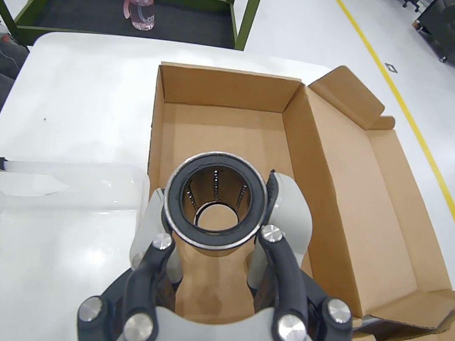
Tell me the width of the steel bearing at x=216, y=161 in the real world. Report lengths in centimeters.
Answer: 5.2 centimeters
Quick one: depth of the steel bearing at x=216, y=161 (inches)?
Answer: 4.4 inches
